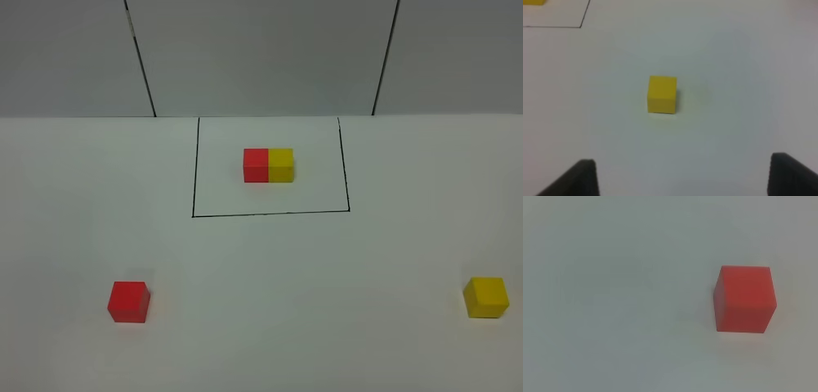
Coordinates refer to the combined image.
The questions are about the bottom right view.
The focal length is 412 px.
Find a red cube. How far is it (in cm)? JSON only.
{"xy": [745, 298], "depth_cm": 29.6}
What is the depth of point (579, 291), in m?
0.343
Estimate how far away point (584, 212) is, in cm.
39.4
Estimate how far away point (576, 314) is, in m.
0.331
